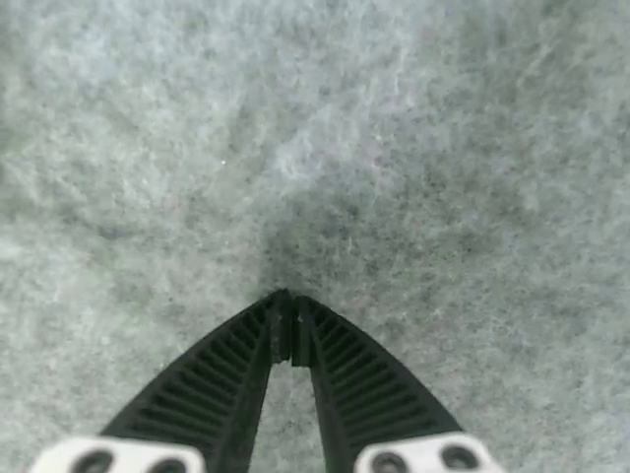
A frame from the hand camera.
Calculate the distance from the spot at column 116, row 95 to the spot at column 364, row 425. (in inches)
I'd say 3.6in.
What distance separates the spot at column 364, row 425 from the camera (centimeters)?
Its depth is about 8.0cm.
